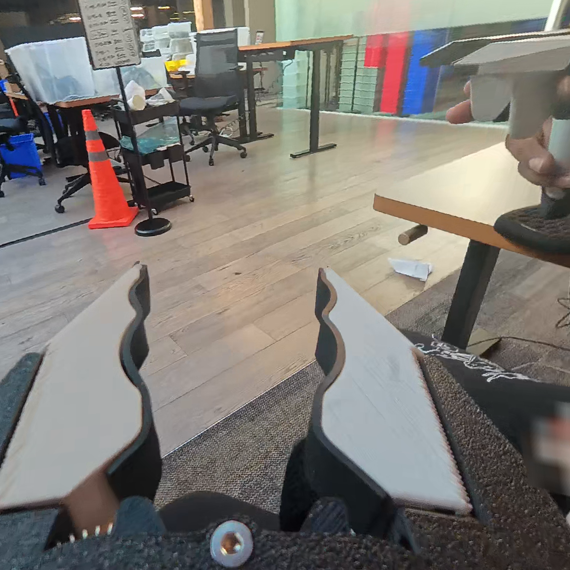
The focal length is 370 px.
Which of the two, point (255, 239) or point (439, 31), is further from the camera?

point (439, 31)

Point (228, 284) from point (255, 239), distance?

approx. 1.7 feet

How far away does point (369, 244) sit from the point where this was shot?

approx. 6.9 feet

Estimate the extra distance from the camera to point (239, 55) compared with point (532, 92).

approx. 11.3 feet

